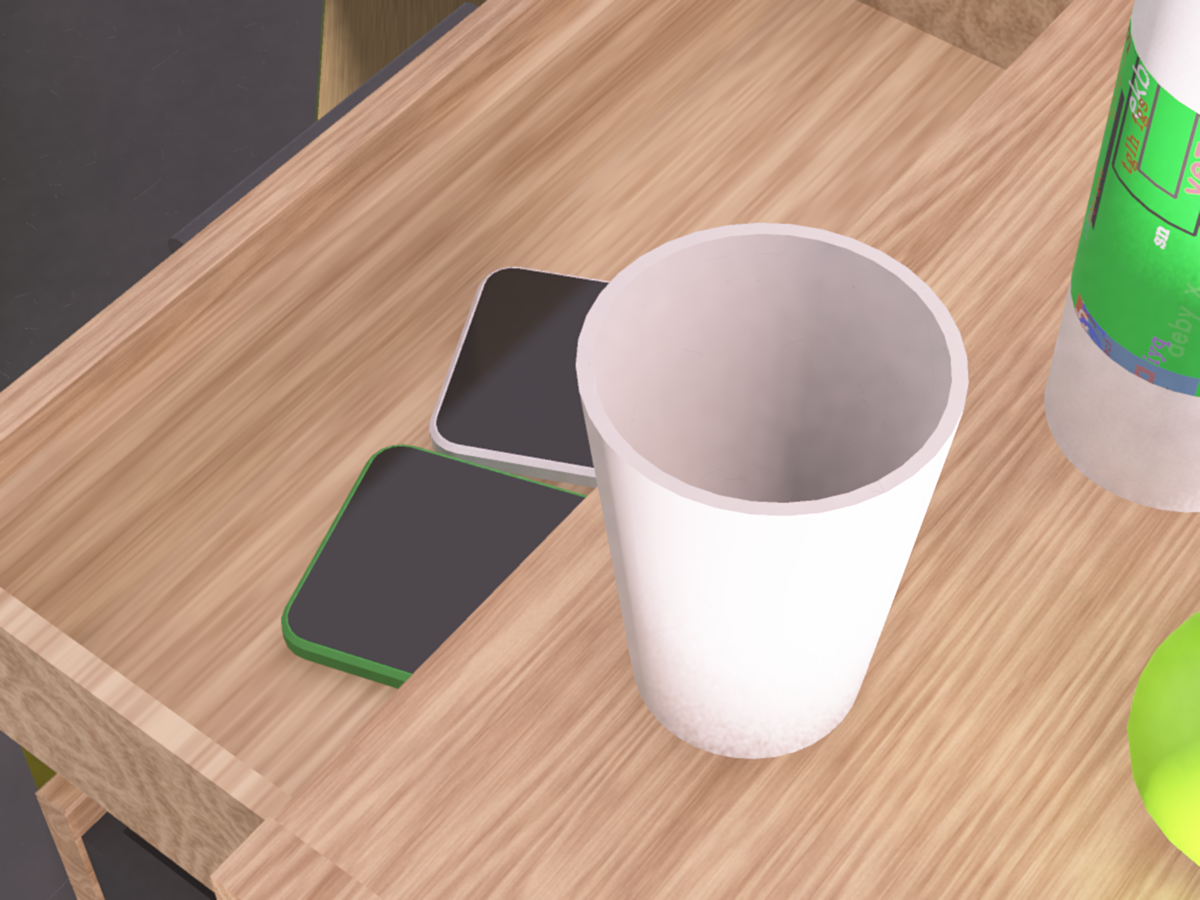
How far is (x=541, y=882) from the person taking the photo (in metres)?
0.447

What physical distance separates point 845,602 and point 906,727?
0.065m

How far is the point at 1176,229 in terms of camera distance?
445 mm

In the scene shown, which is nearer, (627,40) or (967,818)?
(967,818)

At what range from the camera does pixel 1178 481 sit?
498mm

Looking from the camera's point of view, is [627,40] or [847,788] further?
[627,40]

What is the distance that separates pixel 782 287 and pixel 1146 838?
13.7cm

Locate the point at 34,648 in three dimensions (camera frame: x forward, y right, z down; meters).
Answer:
(0.526, -0.135, 0.047)

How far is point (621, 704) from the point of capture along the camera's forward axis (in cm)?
47.4

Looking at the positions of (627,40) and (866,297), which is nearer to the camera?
(866,297)

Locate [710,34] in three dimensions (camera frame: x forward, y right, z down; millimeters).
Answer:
(741, 37, -140)

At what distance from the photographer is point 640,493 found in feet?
1.296

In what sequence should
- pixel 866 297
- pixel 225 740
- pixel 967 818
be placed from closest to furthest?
1. pixel 866 297
2. pixel 967 818
3. pixel 225 740

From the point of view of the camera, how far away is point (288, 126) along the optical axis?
264.3cm

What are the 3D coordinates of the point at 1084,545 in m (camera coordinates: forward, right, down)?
(0.501, 0.110, 0.022)

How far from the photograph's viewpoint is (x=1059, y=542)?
0.501m

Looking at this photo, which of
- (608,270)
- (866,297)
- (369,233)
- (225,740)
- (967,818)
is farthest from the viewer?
(608,270)

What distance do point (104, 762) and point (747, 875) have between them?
0.600 feet

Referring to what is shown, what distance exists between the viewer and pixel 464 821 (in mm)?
456

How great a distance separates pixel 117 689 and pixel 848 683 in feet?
0.582

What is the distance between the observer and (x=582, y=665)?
481 millimetres

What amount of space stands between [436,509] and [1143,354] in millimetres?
224

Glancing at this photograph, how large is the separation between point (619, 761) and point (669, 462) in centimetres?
6.4
